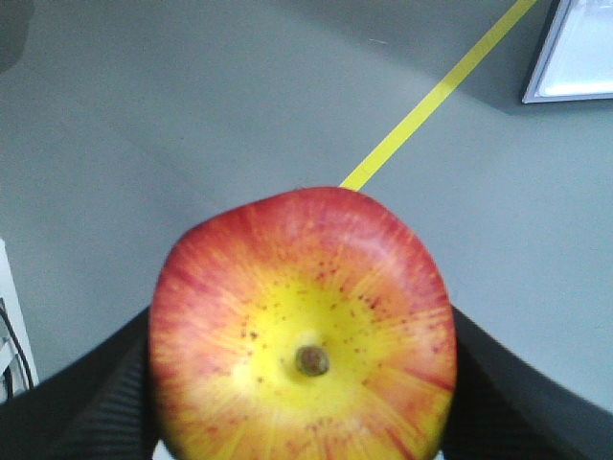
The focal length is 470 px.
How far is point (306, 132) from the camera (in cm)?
147.7
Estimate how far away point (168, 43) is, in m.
1.806
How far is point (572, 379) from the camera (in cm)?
101.9
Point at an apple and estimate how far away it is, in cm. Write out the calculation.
Location: (303, 334)
Endpoints: (150, 323), (452, 323)
Size in the image = 452 - 150 = 302 px
Physical size ~ 6.2 cm
Distance from the camera = focal length * physical size / size in the image = 470 * 6.2 / 302 = 9.6 cm
